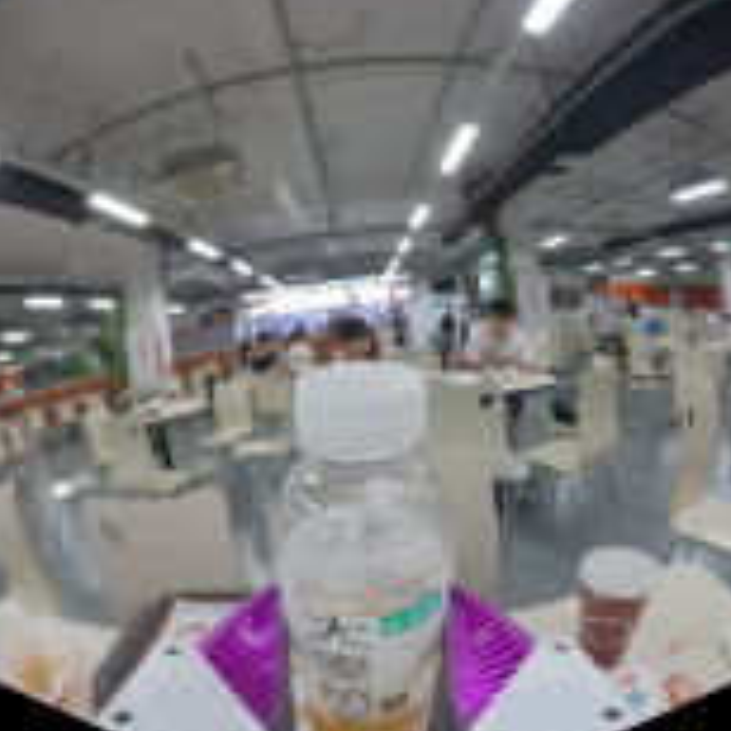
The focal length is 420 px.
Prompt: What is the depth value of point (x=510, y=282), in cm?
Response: Depth: 686.0 cm.

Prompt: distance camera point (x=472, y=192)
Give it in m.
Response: It's roughly 6.547 m from the lens.

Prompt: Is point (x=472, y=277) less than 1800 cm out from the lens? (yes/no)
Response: Yes

